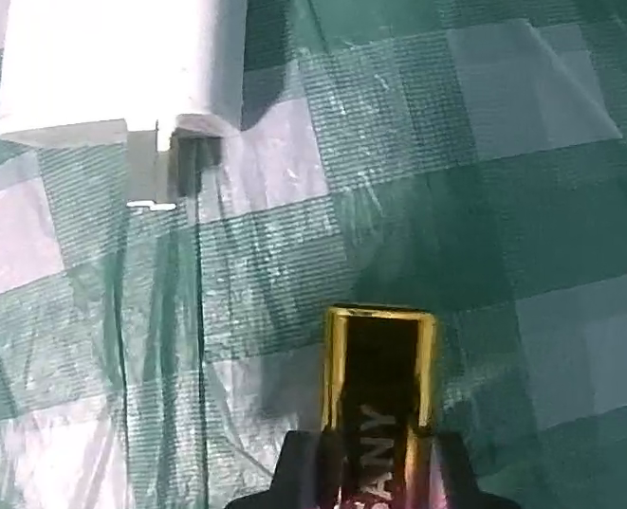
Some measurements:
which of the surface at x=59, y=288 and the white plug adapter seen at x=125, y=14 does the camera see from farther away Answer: The surface at x=59, y=288.
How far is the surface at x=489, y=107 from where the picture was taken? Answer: About 12.1 cm.
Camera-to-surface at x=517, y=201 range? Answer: About 12.1 cm.
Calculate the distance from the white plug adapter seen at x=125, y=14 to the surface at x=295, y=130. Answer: About 4.5 cm.
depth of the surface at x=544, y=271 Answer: About 12.1 cm.
